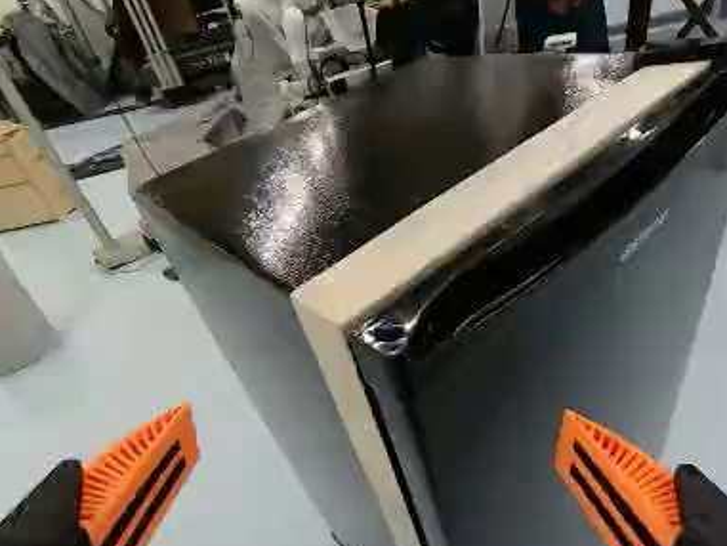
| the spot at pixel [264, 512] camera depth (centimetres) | 104 |
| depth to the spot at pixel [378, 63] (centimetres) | 248 |
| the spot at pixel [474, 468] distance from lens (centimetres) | 29 |
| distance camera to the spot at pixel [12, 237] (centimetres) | 336 |
